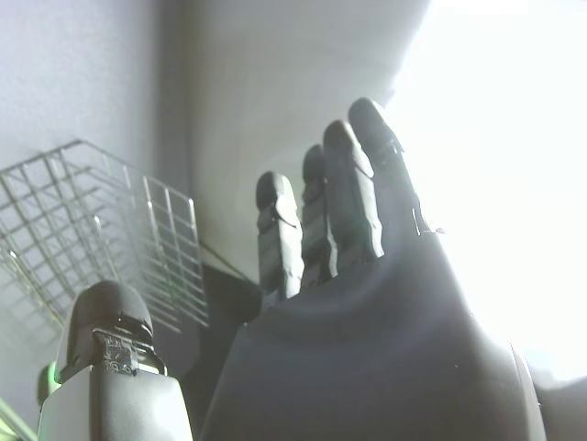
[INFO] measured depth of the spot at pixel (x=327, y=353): 71 mm
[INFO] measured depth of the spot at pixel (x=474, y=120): 354 mm
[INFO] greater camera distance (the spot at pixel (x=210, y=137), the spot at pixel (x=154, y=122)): The spot at pixel (x=210, y=137)
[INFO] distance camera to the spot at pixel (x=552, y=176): 371 mm
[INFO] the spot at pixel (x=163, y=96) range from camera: 360 mm
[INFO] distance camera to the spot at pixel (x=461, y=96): 343 mm
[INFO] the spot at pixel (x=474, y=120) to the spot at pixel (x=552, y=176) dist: 127 mm
